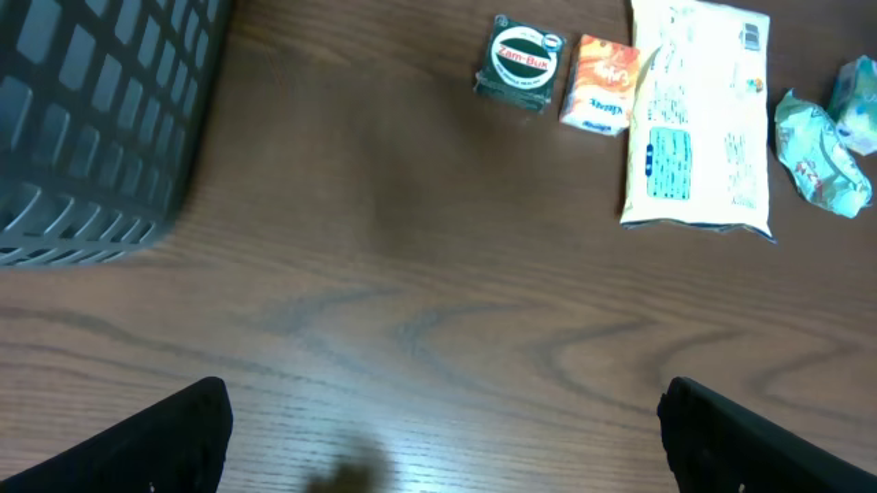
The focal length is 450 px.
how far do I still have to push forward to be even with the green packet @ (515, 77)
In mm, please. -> About 314 mm.
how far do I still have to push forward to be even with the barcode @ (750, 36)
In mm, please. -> About 348 mm.
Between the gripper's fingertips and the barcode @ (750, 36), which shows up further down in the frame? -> The gripper's fingertips.
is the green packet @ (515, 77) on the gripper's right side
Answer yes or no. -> Yes.
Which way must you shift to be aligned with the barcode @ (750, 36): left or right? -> Right.
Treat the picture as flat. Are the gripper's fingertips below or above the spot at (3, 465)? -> Above.
